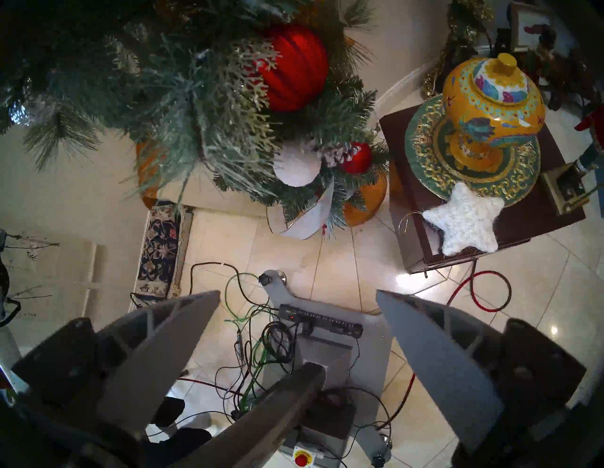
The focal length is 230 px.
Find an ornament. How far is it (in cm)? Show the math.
Pixel: (464, 222)
Opposite edges: (422, 213), (493, 225)
Size in pixels = √((493 - 422)² + (225 - 213)²) = 72 px
Physical size ≈ 11.1 cm
Distance from the camera = focal length × physical size / size in pixels = 230 × 11.1 / 72 = 35.5 cm
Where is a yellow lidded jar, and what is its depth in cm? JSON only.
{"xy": [489, 98], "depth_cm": 23.4}
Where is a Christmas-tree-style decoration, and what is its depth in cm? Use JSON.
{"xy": [195, 98], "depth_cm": 14.4}
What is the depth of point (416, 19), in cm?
75.8
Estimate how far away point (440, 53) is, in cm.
98.1
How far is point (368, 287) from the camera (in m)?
1.05
